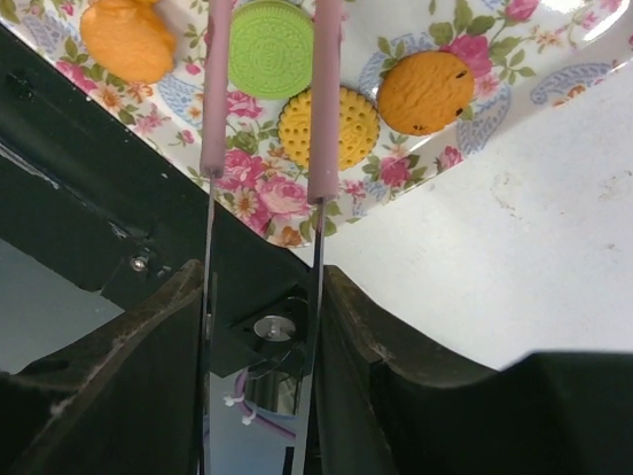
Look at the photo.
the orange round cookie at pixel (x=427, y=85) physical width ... 4.2 cm
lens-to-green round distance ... 21.1 cm
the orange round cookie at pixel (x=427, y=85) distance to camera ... 22.2 cm
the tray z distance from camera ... 20.4 cm
